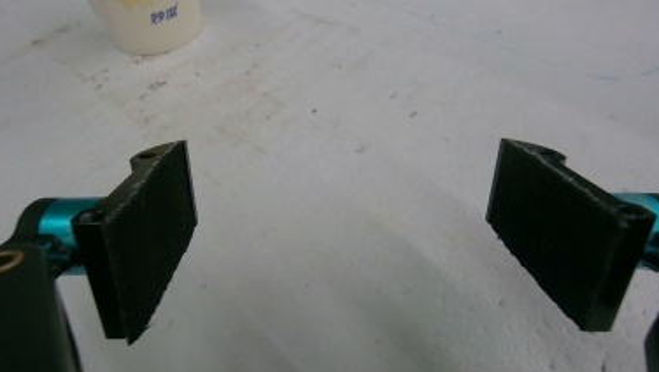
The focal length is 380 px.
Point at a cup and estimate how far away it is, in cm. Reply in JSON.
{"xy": [146, 6], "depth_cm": 18.9}
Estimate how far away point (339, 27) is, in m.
0.221
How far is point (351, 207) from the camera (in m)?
0.141
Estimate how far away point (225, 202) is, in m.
0.146
